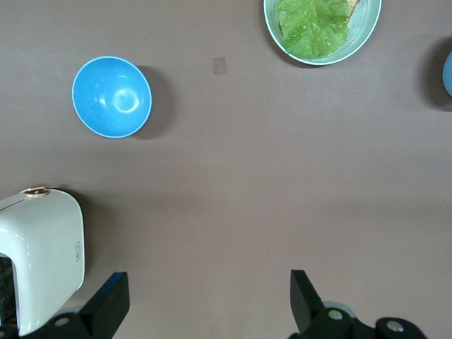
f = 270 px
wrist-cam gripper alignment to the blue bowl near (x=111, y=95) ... 20 centimeters left, then 17 centimeters up
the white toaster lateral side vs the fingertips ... left
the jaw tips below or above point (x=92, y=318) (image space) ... above
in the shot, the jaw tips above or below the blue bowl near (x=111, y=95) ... below
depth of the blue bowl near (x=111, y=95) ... 50 centimeters
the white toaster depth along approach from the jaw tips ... 28 centimeters
